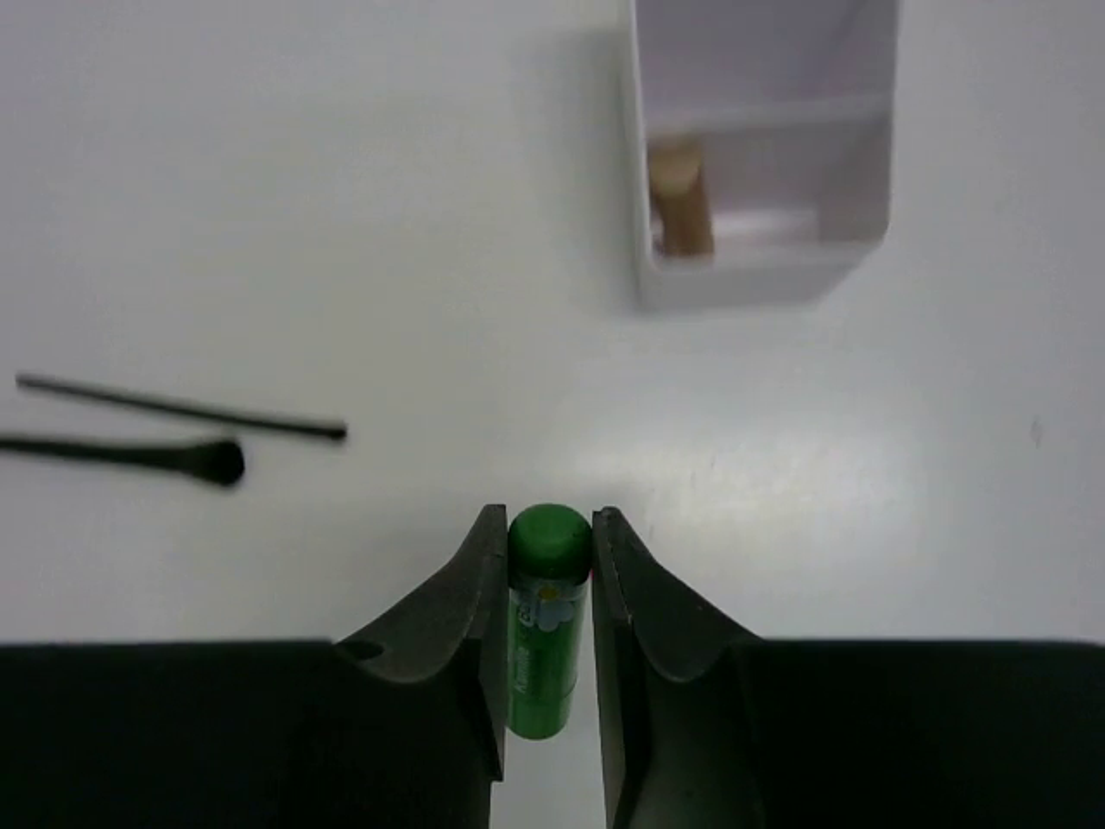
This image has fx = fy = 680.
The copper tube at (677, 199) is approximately 22 mm in width.
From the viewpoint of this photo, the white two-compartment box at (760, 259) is 262 mm away.
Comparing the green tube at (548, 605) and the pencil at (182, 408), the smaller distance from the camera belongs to the green tube.
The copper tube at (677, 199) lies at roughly 256 mm from the camera.
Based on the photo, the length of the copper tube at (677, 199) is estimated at 46 mm.
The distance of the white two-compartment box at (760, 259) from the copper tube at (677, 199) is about 40 mm.
